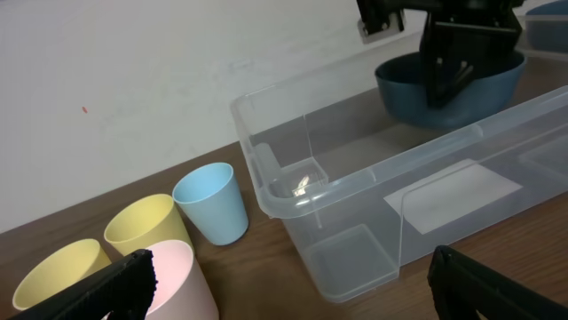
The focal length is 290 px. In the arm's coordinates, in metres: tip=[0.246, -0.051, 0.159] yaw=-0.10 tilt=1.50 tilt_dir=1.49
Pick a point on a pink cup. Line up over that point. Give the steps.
Pink cup: at (184, 301)
Spot straight below the gripper: below the picture
Error right in the picture: about -0.107 m
Error up in the picture: about 0.069 m
Picture right, in the arm's axes = (cos(yaw), sin(yaw)) = (cos(-0.10), sin(-0.10)) = (0.995, -0.100)
Picture up, in the arm's axes = (-sin(yaw), cos(yaw)) = (0.100, 0.995)
Move = error right * picture right + error up * picture up = -0.107 * (0.995, -0.100) + 0.069 * (0.100, 0.995) = (-0.100, 0.079) m
New position = tip + move = (0.246, -0.051) + (-0.100, 0.079) = (0.146, 0.028) m
Distance to move = sqrt((-0.100)^2 + 0.079^2) = 0.127 m
Lined up already (within 0.02 m)? 0.127 >= 0.02, so no
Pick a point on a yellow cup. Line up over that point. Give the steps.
Yellow cup: at (154, 228)
Spot straight below the gripper: below the picture
Error right in the picture: about -0.163 m
Error up in the picture: about 0.151 m
Picture right, in the arm's axes = (cos(yaw), sin(yaw)) = (cos(-0.10), sin(-0.10)) = (0.995, -0.100)
Picture up, in the arm's axes = (-sin(yaw), cos(yaw)) = (0.100, 0.995)
Move = error right * picture right + error up * picture up = -0.163 * (0.995, -0.100) + 0.151 * (0.100, 0.995) = (-0.147, 0.167) m
New position = tip + move = (0.246, -0.051) + (-0.147, 0.167) = (0.099, 0.116) m
Distance to move = sqrt((-0.147)^2 + 0.167^2) = 0.222 m
Lined up already (within 0.02 m)? 0.222 >= 0.02, so no
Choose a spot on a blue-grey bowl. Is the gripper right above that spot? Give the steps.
Blue-grey bowl: at (482, 99)
Spot straight below the gripper: below the picture
Error right in the picture: about 0.190 m
Error up in the picture: about 0.220 m
Picture right, in the arm's axes = (cos(yaw), sin(yaw)) = (cos(-0.10), sin(-0.10)) = (0.995, -0.100)
Picture up, in the arm's axes = (-sin(yaw), cos(yaw)) = (0.100, 0.995)
Move = error right * picture right + error up * picture up = 0.190 * (0.995, -0.100) + 0.220 * (0.100, 0.995) = (0.211, 0.200) m
New position = tip + move = (0.246, -0.051) + (0.211, 0.200) = (0.457, 0.149) m
Distance to move = sqrt(0.211^2 + 0.200^2) = 0.291 m
Lined up (within 0.02 m)? 0.291 >= 0.02, so no
